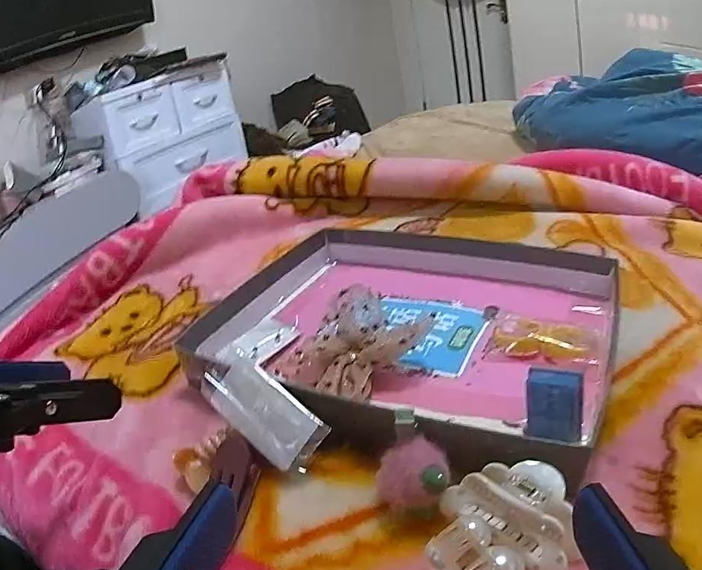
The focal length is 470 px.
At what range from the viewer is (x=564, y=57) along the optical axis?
2.234 m

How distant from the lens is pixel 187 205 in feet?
2.029

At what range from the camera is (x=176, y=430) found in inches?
12.43

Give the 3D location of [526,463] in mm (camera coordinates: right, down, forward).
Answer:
(86, 86, 204)

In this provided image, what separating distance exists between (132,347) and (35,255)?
3.006ft

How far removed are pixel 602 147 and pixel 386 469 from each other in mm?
630

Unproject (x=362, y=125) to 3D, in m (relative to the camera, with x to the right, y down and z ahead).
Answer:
(0.046, -0.856, 2.387)

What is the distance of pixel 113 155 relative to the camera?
1.319 metres

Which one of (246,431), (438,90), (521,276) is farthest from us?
(438,90)

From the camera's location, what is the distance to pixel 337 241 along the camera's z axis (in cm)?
50.4

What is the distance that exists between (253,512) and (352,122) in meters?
2.307

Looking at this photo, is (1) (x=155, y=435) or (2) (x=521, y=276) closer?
(1) (x=155, y=435)

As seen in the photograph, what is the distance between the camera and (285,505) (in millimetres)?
244

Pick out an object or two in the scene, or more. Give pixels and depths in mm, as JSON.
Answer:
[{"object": "pink pompom", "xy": [408, 468], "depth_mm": 214}, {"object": "small blue cube box", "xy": [551, 404], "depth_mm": 227}]

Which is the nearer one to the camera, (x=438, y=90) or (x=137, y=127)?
(x=137, y=127)

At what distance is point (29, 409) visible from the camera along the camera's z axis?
0.146 metres

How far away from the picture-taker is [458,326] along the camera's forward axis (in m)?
0.359

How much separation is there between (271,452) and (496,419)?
140 mm
